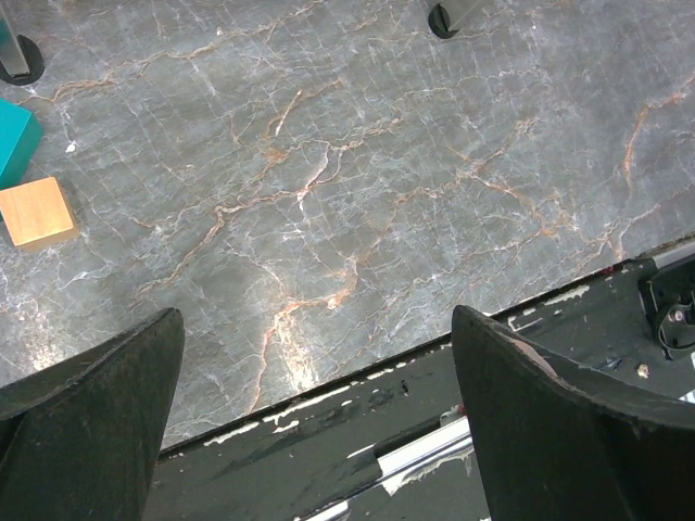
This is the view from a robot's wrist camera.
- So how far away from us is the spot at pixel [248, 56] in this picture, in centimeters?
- It's 27.0 cm away.
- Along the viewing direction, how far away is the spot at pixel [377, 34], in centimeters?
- Somewhere near 30.7 cm.
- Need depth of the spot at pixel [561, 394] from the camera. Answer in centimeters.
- 8.3 cm.
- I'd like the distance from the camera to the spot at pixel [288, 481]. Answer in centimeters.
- Somewhere near 25.4 cm.
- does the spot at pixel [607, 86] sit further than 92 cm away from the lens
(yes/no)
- no
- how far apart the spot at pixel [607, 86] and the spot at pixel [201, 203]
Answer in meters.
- 0.341 m or so.
